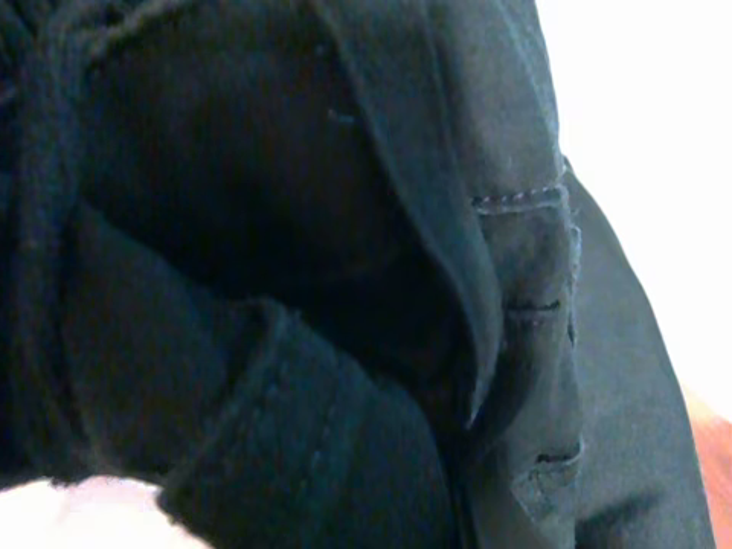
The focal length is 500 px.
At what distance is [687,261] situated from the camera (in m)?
0.592

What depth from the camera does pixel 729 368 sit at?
0.759 m

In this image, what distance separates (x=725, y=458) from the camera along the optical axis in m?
0.833

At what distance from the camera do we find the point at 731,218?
521mm

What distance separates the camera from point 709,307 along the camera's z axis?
2.134 ft

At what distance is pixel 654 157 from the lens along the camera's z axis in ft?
1.589

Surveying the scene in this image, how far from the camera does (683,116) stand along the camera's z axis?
1.458 ft

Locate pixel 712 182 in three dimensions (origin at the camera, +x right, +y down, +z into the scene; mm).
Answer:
(359, -95, 490)

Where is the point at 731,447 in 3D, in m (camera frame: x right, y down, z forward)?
(0.663, 0.314, 0.855)

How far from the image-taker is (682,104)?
43.6cm

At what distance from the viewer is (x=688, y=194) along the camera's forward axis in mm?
510
